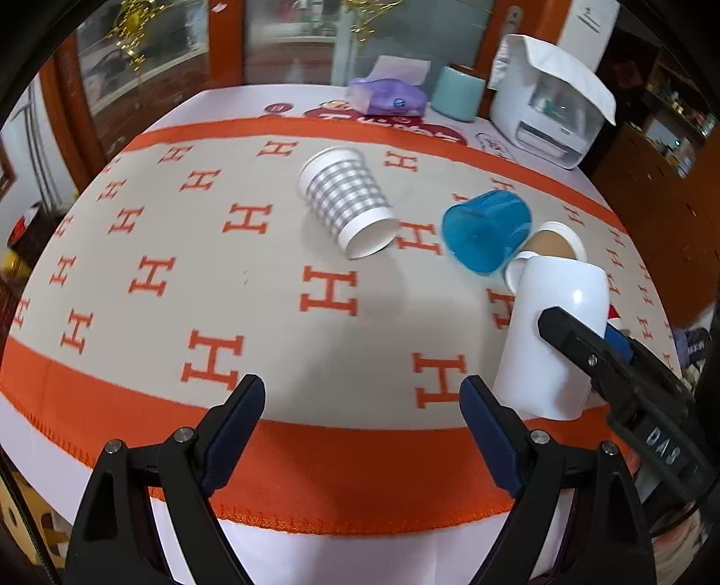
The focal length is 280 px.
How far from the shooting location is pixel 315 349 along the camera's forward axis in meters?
0.197

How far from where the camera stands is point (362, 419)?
0.176 meters

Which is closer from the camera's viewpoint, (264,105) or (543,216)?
(543,216)

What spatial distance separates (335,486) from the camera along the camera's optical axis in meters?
0.151

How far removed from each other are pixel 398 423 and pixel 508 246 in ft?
0.587

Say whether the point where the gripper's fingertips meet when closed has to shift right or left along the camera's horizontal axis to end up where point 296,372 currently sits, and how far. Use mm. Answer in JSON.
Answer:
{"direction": "left", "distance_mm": 43}

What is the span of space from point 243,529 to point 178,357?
0.438ft

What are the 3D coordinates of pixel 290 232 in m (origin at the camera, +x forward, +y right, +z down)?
(0.250, -0.064, -0.068)

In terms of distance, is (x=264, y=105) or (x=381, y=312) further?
(x=264, y=105)

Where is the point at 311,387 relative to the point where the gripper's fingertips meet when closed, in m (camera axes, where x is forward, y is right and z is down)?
(0.052, -0.032, 0.022)

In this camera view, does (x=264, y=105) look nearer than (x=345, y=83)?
Yes

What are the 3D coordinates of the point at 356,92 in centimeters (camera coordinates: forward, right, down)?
(41.2, -0.3, -40.1)

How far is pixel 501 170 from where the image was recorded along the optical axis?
1.291 feet

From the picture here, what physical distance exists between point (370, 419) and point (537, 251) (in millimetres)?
210

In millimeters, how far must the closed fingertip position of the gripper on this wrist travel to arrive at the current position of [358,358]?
68

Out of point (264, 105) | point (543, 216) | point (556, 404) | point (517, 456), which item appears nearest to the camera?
point (517, 456)

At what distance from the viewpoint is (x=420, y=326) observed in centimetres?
21.9

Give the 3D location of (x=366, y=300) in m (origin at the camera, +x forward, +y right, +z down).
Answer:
(0.224, 0.006, -0.003)

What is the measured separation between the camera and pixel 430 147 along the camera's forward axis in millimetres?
385

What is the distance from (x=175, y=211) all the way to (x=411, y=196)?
27.3cm

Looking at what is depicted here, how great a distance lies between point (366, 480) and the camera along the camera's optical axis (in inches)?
6.11

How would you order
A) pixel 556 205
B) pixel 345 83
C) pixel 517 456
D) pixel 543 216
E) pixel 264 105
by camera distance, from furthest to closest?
pixel 345 83, pixel 264 105, pixel 556 205, pixel 543 216, pixel 517 456

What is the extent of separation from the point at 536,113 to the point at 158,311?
2.343 ft

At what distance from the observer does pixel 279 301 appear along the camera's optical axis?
21.2cm

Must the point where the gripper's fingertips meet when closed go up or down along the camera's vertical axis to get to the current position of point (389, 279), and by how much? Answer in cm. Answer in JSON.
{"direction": "up", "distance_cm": 5.7}

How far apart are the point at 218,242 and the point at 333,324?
0.448 ft

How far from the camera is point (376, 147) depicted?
0.358m
